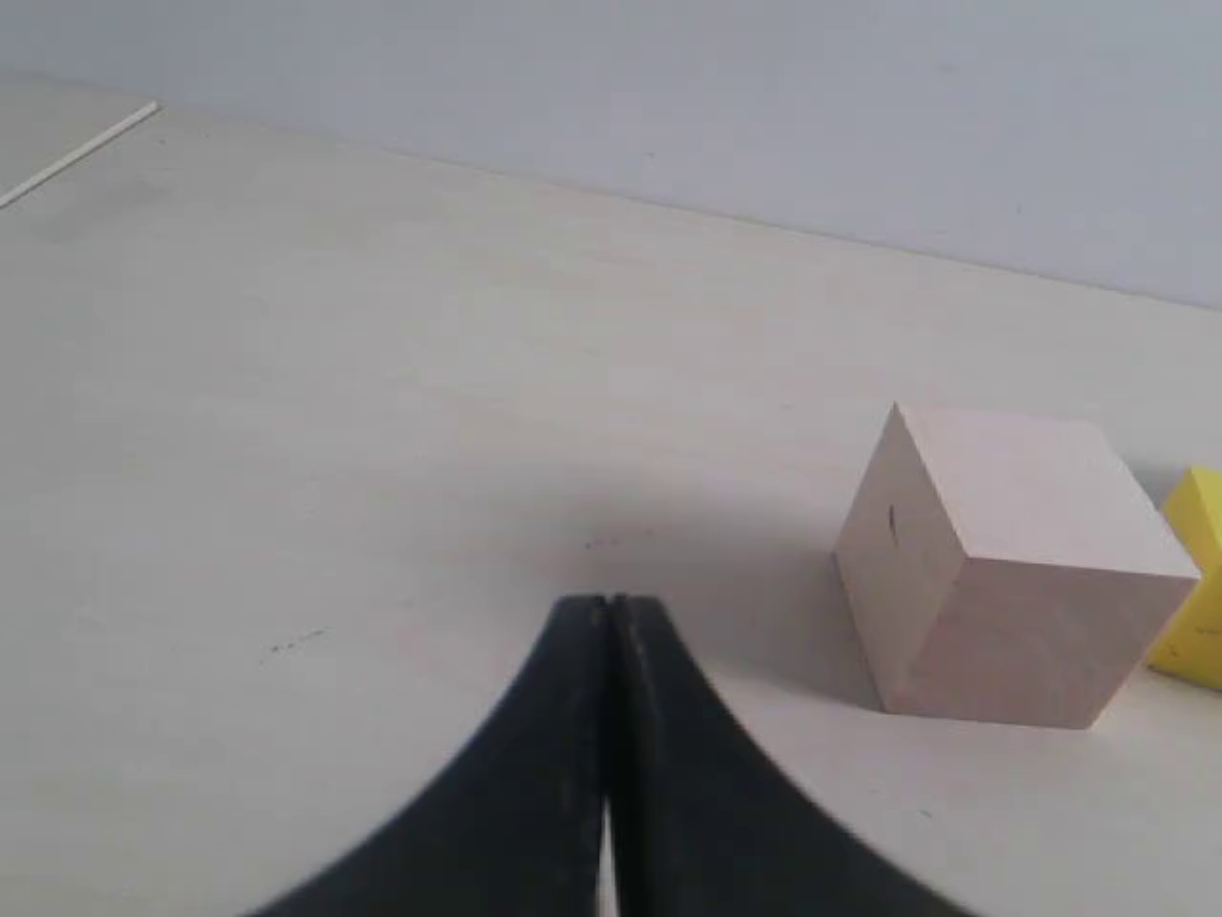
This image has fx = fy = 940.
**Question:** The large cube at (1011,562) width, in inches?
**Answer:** That'd be about 4.9 in.

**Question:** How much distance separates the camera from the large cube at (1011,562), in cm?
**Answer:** Close to 29.0 cm.

